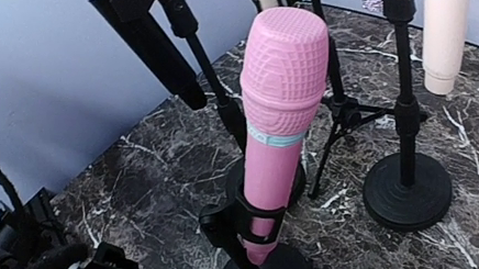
### 2.6 cm: is the pink microphone at (x=282, y=79) wider than that? (Y/N)
Y.

### What's the distance to the pink microphone at (x=282, y=79) from the camera position? No need to be exact.
17 cm.

